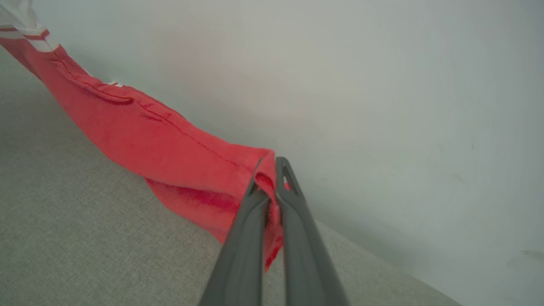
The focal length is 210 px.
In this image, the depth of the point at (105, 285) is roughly 16 centimeters.
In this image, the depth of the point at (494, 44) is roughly 21 centimeters.
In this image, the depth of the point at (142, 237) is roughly 19 centimeters.
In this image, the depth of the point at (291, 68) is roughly 33 centimeters.
